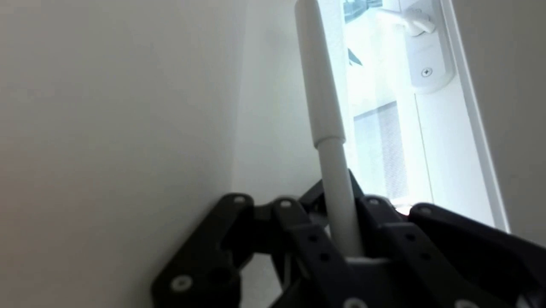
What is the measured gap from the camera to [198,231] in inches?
4.21

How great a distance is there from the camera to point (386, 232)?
0.329 ft

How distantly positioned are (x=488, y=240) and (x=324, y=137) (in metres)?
0.076

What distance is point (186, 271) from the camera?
0.088 meters

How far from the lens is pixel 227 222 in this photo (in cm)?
11.2

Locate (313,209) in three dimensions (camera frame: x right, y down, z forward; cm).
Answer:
(1.6, 2.3, 13.4)

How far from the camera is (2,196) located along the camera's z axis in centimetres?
6.8

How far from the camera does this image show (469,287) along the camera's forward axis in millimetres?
74

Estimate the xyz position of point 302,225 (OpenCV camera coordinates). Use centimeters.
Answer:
(0.9, 2.4, 10.7)

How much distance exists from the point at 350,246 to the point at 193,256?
47 mm

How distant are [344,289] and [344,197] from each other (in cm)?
5.8

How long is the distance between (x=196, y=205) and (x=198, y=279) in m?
0.037

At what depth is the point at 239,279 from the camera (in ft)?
0.293

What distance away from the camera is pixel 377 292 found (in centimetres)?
7.9

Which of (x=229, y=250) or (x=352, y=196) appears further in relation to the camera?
(x=352, y=196)

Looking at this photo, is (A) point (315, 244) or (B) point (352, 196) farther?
(B) point (352, 196)

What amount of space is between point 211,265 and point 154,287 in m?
0.016

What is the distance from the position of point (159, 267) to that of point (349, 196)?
0.258 ft

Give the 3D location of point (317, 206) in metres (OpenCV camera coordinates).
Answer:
(0.018, 0.022, 0.135)

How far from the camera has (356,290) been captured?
0.074 m
